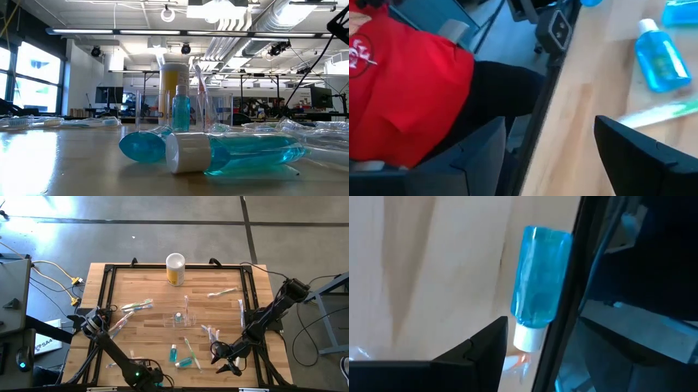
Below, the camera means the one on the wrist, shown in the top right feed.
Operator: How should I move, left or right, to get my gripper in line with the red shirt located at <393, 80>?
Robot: left
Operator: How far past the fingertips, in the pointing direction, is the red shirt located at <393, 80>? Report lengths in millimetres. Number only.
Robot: 278
